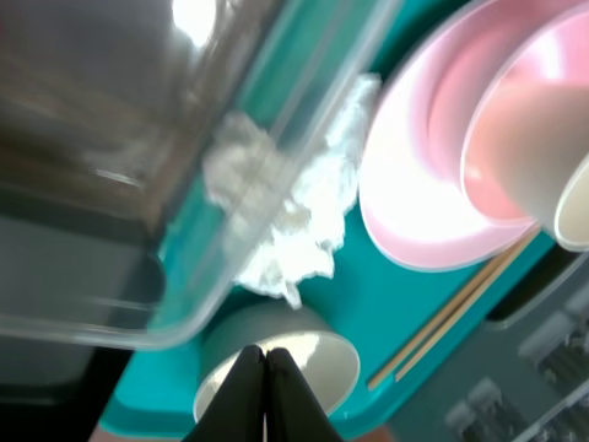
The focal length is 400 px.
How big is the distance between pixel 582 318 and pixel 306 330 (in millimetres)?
234

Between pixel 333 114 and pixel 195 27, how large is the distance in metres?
0.101

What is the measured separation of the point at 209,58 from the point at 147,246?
0.109 meters

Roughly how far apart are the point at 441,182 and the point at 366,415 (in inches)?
10.91

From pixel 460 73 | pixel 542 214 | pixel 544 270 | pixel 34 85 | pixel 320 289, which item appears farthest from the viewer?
pixel 544 270

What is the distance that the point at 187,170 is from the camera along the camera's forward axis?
0.682ft

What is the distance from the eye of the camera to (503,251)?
35.2 cm

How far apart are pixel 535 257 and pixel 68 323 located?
368 millimetres

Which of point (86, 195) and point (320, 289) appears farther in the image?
point (320, 289)

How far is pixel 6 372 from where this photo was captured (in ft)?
0.814

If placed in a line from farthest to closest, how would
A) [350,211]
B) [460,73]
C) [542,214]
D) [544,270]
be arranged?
[544,270]
[350,211]
[460,73]
[542,214]

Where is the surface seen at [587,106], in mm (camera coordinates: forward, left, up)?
(188, -132, 52)

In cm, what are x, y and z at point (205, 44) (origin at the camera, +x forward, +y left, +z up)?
(18.0, 4.1, 8.1)

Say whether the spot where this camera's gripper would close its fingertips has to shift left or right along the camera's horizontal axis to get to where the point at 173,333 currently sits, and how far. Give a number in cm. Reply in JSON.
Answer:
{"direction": "left", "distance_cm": 3.5}

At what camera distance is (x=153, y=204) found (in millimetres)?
213

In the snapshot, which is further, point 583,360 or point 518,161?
point 583,360

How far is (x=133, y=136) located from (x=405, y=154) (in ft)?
0.526

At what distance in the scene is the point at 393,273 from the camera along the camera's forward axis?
32.0 centimetres

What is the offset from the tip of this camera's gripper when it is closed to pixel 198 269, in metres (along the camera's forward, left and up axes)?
(0.050, 0.028, 0.016)

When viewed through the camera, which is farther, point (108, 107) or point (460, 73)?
point (460, 73)

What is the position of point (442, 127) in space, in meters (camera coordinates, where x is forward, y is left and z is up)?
(0.232, -0.083, 0.053)

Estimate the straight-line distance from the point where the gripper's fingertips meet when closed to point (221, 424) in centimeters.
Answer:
3.7

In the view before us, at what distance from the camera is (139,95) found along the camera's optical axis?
0.602 feet

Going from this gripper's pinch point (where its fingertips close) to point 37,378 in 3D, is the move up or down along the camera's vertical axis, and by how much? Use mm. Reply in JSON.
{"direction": "down", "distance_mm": 75}

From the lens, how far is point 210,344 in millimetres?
273

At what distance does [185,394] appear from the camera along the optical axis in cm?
31.9

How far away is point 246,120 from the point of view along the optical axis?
19.0 cm
